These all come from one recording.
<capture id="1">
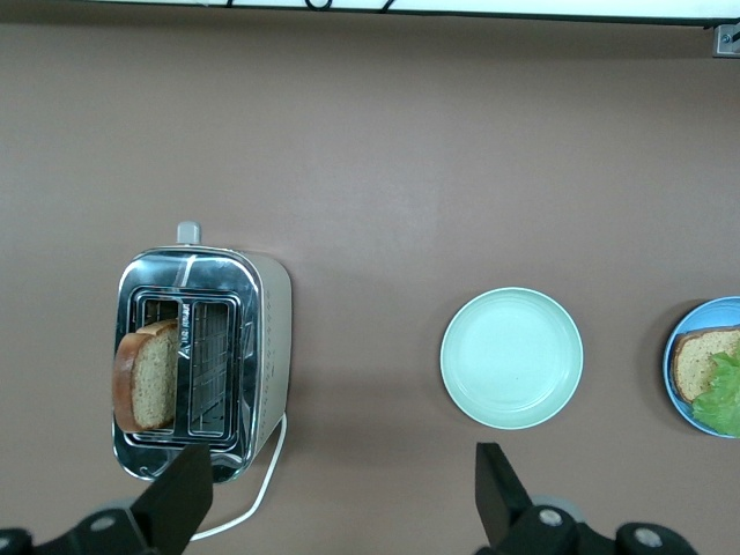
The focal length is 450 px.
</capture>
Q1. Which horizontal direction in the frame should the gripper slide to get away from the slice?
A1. right

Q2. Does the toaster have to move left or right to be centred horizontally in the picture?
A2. right

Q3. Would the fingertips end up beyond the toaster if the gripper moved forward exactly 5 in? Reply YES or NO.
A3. NO

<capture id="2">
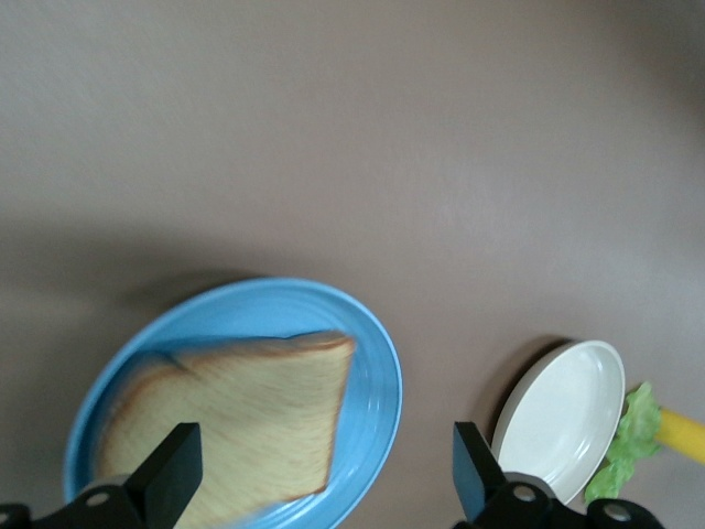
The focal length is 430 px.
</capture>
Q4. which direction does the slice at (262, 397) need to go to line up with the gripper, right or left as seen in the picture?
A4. right

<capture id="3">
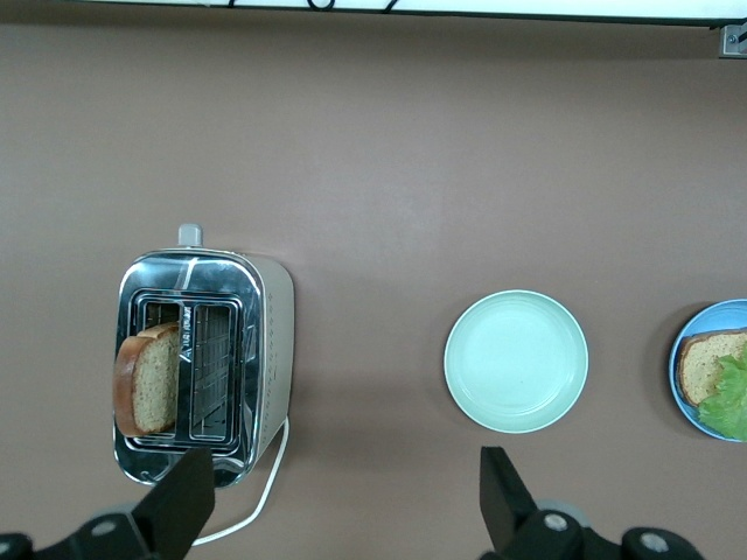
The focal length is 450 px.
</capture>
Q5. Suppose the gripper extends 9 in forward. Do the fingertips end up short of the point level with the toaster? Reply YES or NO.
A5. YES

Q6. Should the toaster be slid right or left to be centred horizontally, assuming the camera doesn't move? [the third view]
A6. right

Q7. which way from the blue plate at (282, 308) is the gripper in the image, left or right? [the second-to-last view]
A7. right

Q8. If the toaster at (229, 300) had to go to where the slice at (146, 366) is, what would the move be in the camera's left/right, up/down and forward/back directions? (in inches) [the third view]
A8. left 2.8 in / down 2.5 in / back 1.1 in

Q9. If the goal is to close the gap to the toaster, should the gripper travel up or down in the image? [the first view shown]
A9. up

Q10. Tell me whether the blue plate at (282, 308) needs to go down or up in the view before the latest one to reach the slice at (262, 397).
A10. down

